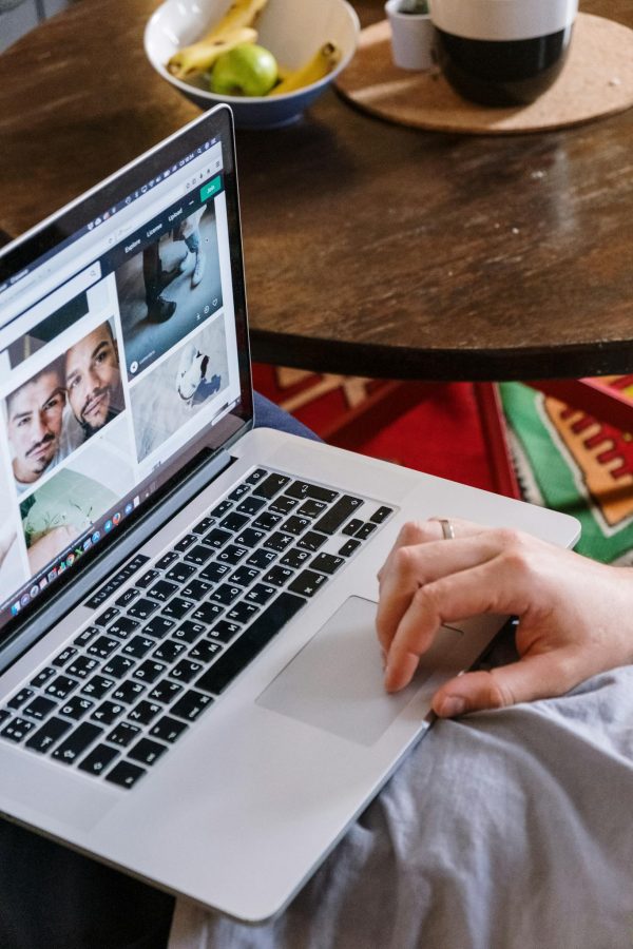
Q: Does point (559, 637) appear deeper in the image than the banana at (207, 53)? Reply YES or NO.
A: NO
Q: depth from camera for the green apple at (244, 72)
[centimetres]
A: 190.4 centimetres
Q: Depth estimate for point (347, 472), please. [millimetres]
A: 1481 millimetres
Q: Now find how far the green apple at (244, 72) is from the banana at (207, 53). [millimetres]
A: 61 millimetres
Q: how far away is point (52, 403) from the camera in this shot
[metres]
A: 1.281 metres
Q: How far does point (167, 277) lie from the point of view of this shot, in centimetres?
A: 134.9 centimetres
